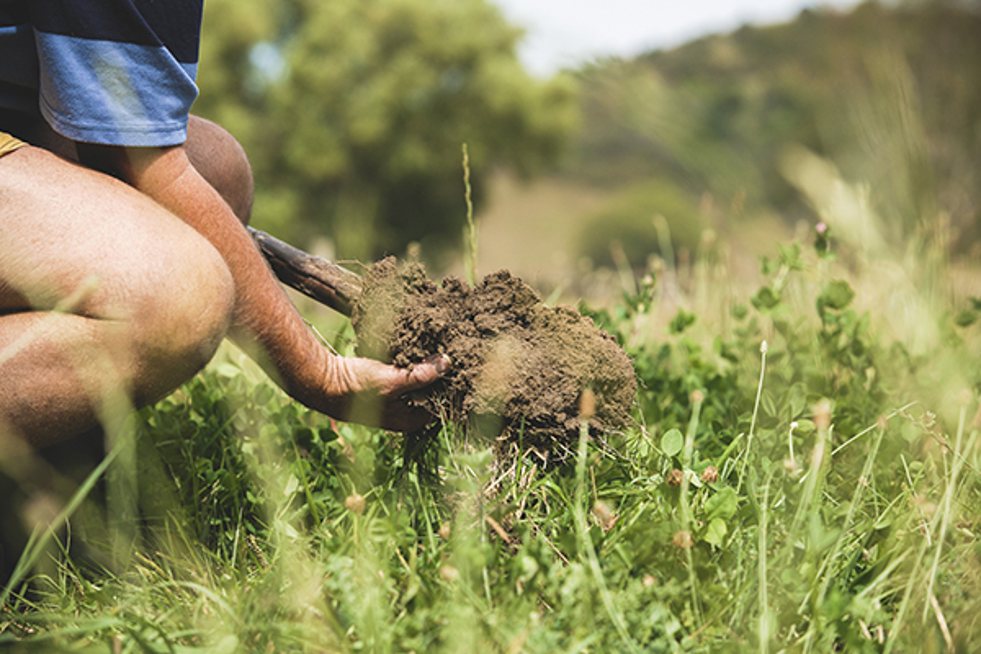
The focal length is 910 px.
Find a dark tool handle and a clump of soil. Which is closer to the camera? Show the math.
Dark tool handle: at (309, 273), depth ~ 90.7 cm
Clump of soil: at (496, 353), depth ~ 82.0 cm
Compare the depths: 82.0 < 90.7
Answer: clump of soil
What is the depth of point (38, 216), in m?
0.773
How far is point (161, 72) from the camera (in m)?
0.797
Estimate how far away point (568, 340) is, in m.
0.835
